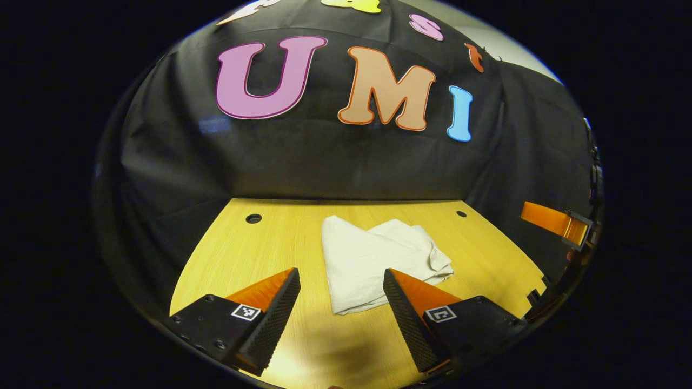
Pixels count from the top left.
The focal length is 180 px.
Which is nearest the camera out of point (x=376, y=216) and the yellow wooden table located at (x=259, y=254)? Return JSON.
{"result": "yellow wooden table located at (x=259, y=254)"}
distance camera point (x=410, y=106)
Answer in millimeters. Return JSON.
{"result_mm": 442}
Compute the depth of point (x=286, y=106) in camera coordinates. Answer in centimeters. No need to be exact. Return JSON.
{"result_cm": 39}
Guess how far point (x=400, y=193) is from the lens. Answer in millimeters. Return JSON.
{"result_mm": 632}
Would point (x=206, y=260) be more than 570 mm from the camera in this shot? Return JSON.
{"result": false}
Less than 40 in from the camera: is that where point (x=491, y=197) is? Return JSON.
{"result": true}
